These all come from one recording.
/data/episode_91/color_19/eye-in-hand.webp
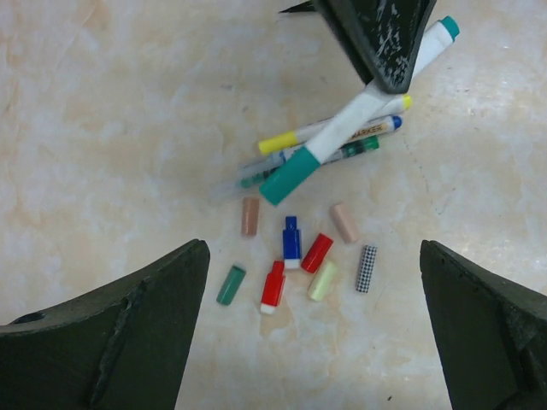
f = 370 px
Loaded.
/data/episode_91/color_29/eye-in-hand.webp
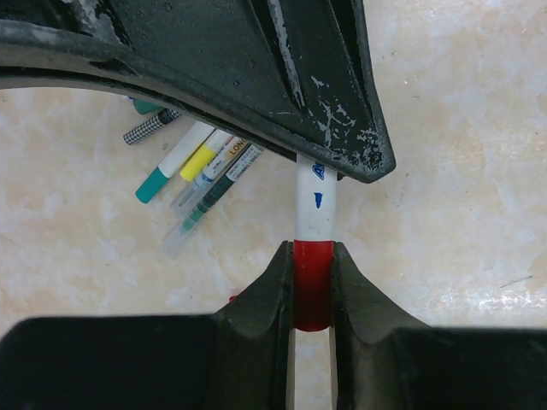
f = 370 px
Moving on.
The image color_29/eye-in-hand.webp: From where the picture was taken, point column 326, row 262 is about 118mm away.
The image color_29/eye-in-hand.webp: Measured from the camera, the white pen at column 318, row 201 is 115mm away.
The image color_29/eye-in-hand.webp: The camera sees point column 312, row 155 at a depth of 105mm.
